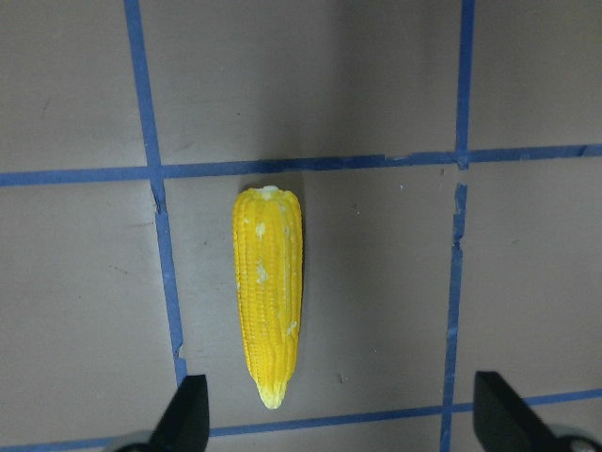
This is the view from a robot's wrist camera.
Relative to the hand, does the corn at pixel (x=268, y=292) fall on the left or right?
Left
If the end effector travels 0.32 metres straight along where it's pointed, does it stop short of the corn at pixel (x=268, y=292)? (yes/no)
No
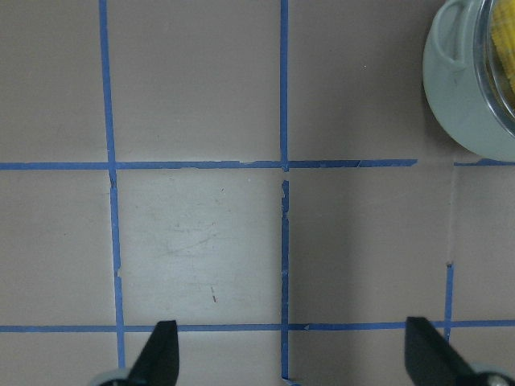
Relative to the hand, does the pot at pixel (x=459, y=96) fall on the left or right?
Right
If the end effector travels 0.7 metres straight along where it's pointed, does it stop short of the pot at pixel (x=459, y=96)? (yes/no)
No
